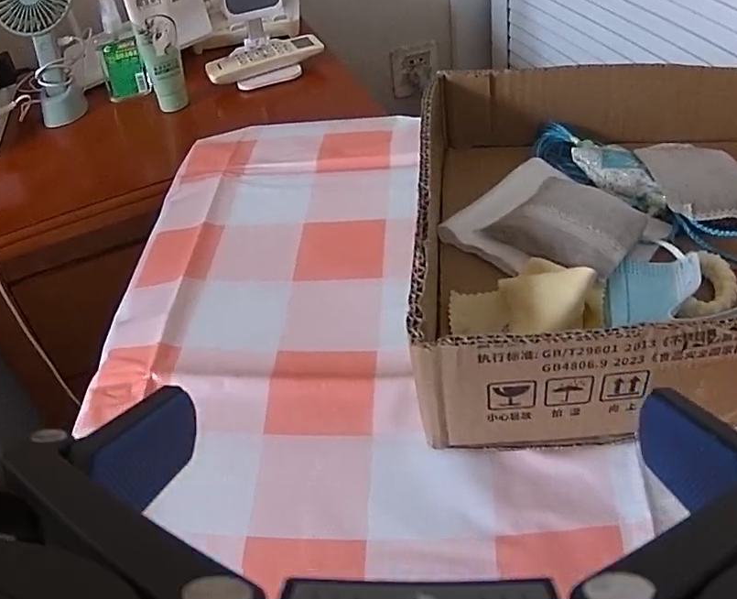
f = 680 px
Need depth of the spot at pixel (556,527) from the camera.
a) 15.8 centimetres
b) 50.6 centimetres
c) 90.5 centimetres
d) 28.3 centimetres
d)
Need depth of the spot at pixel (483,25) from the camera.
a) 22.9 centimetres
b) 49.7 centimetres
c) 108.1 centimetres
c)
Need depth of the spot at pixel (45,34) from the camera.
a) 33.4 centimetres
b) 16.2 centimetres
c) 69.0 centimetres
c)
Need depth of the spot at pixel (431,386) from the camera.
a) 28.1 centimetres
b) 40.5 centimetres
a)
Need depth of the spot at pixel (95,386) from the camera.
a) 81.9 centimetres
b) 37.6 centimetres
b)
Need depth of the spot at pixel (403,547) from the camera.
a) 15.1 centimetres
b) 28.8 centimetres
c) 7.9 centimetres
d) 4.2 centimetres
b)
